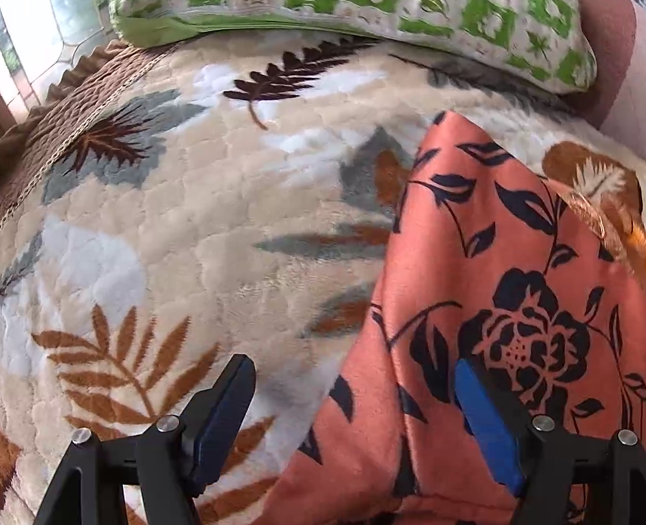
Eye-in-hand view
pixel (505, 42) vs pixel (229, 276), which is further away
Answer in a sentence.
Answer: Pixel (505, 42) is further away.
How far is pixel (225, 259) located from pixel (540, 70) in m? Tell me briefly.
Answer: Best guess: 0.294 metres.
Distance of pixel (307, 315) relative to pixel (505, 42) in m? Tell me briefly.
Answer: Close to 0.264 metres.
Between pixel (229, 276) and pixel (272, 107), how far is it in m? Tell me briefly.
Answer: About 0.135 metres, straight-line.
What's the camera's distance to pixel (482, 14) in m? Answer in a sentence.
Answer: It's roughly 0.176 metres from the lens.
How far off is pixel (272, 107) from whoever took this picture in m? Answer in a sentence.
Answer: Its depth is about 0.212 metres.
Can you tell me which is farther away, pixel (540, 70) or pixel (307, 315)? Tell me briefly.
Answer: Probably pixel (540, 70).
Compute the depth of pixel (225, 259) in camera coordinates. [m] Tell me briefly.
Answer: Roughly 0.153 metres from the viewpoint.
